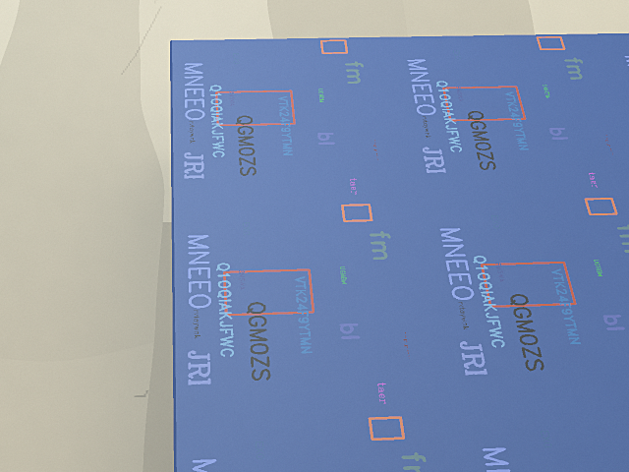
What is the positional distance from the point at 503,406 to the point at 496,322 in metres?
0.030

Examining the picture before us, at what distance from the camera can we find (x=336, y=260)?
0.393 m

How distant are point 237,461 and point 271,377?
30 millimetres

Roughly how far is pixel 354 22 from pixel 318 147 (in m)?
0.151

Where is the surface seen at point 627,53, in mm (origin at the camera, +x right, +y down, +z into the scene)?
(117, -68, 465)

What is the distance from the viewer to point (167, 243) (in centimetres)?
47.0

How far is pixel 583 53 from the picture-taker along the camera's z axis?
0.463m

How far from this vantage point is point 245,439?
0.349 m

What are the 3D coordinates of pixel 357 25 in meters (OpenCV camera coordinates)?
(0.019, -0.095, 0.558)

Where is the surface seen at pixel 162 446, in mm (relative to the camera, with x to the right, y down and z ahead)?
(-51, 71, 413)

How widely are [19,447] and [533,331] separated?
0.568ft

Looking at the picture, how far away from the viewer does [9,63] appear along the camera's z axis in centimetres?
53.0

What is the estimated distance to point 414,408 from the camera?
358 mm

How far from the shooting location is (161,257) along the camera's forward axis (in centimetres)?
46.5

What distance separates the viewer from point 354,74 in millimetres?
449

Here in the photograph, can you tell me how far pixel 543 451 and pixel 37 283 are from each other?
20.1 centimetres

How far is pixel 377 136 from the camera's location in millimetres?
430
